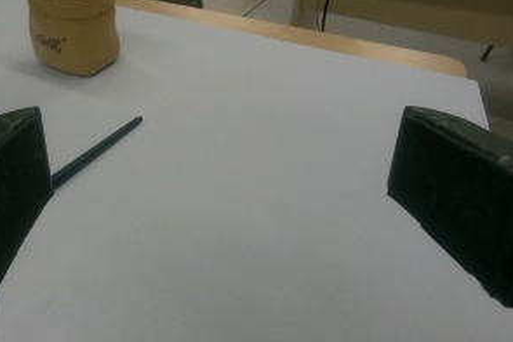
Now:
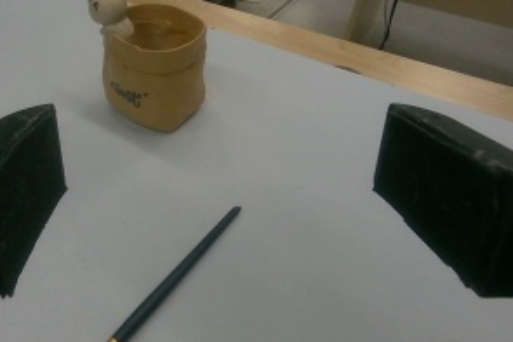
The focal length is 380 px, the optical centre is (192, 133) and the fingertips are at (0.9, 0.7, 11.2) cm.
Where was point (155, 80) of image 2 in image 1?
[70, 25]
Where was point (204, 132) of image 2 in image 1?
[121, 77]
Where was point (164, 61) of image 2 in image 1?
[75, 7]
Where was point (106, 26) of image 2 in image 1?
out of view
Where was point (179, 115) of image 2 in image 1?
[97, 61]
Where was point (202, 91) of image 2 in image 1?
[116, 41]
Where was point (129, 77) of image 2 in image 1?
[49, 25]
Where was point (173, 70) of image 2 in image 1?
[84, 16]
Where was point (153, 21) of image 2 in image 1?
out of view
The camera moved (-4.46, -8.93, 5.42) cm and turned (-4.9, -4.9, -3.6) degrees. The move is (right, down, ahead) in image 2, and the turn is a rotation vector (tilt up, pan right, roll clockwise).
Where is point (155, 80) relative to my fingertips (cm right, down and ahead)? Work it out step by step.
In image 1: (70, 25)
Lens distortion: small
Without the rotation = (70, 25) rotated by (4.9, 4.9, 3.6) degrees = (110, -15)
Parallax in y = -15 − 80 = -95 px
Pixels from centre = -15 − 133 = -148 px
Depth = (focal length × move down − pixels from centre × move ahead) / parallax = (380 × (-8.93) − (-148) × 5.42) / (-95) = (-3393.4 − (-802.16)) / (-95) = -2591.24 / (-95) = 27.3 cm
Right of the camera = (x − centre x) × depth / focal length = (155 − 192) × 27.3 / 380 = -2.7 cm
Down from the camera = (y − centre y) × depth / focal length = (80 − 133) × 27.3 / 380 = -3.8 cm
Offset = (right, down, depth) − fingertips = (-2.7, -3.8, 27.3) − (0.9, 0.7, 11.2) = (-3.6, -4.5, 16.1) cm
Between the fingers? no
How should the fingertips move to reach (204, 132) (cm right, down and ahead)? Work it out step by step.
In image 1: (121, 77)
Lens distortion: small
Without the rotation = (121, 77) rotated by (4.9, 4.9, 3.6) degrees = (158, 41)
Parallax in y = 41 − 132 = -91 px
Pixels from centre = 41 − 133 = -92 px
Depth = (focal length × move down − pixels from centre × move ahead) / parallax = (380 × (-8.93) − (-92) × 5.42) / (-91) = (-3393.4 − (-498.64)) / (-91) = -2894.76 / (-91) = 31.8 cm
Right of the camera = (x − centre x) × depth / focal length = (204 − 192) × 31.8 / 380 = 1.0 cm
Down from the camera = (y − centre y) × depth / focal length = (132 − 133) × 31.8 / 380 = -0.1 cm
Offset = (right, down, depth) − fingertips = (1.0, -0.1, 31.8) − (0.9, 0.7, 11.2) = (0.1, -0.8, 20.6) cm
Between the fingers? no
